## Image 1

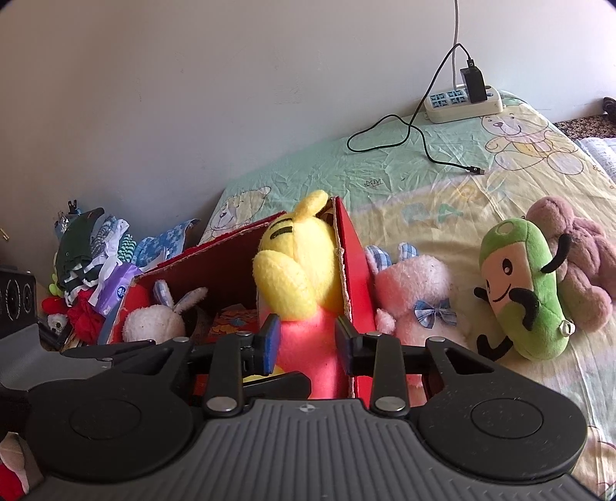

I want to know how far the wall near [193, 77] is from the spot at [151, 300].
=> 498mm.
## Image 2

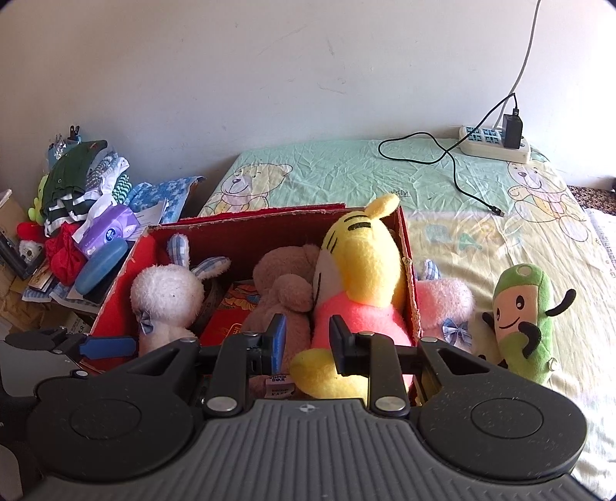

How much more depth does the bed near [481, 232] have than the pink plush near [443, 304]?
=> 138mm.
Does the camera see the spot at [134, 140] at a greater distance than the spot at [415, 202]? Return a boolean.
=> True
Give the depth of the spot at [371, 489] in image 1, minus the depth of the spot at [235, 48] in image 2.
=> -478mm.
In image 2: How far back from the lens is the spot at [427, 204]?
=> 444mm.
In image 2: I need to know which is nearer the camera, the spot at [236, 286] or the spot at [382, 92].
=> The spot at [236, 286].
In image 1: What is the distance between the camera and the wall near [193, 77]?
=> 532mm.
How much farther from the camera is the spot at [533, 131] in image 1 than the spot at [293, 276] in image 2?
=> 123mm.
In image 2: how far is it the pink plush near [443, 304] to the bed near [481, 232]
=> 211mm.
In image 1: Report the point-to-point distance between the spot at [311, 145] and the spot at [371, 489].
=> 688mm.
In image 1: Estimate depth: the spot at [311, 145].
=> 658mm.
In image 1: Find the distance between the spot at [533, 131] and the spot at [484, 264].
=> 359mm.
